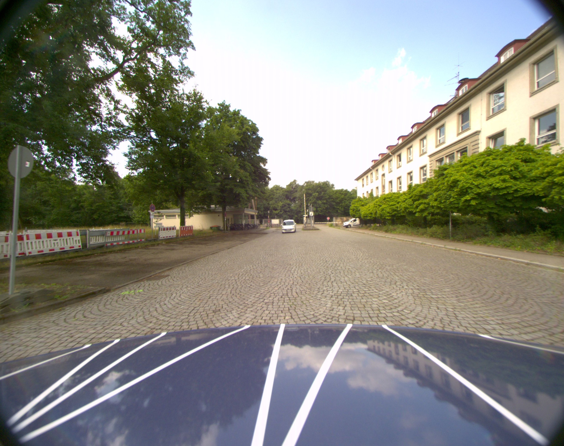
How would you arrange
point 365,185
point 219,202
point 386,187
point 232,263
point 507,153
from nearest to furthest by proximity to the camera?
point 232,263
point 507,153
point 219,202
point 386,187
point 365,185

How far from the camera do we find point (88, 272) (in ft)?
23.4

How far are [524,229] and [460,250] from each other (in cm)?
579

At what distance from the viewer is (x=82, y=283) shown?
5951 millimetres

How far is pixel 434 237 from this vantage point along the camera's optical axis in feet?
46.6

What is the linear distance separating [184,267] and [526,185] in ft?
49.5

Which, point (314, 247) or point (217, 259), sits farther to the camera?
point (314, 247)

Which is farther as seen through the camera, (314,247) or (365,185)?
(365,185)

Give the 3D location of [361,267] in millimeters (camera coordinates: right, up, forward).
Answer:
(2745, -1462, 6923)

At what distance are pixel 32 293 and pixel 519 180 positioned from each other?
17669 mm

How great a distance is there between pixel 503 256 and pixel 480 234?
452 cm

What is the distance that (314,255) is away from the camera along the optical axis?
9565 mm

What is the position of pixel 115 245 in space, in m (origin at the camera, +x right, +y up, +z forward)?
(-10.37, -1.25, 12.24)

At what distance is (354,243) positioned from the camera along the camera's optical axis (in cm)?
1366

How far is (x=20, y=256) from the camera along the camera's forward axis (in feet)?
27.1

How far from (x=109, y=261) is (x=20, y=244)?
3.35 m

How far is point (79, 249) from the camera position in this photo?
1037 cm

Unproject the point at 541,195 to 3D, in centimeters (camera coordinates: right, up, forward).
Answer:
(1012, 117, 776)

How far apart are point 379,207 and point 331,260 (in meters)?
16.9

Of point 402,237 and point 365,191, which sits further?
point 365,191

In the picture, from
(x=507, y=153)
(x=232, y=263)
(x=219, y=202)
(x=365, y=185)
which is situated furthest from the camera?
(x=365, y=185)

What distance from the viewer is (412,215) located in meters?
17.0

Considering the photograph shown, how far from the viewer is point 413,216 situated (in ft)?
56.2
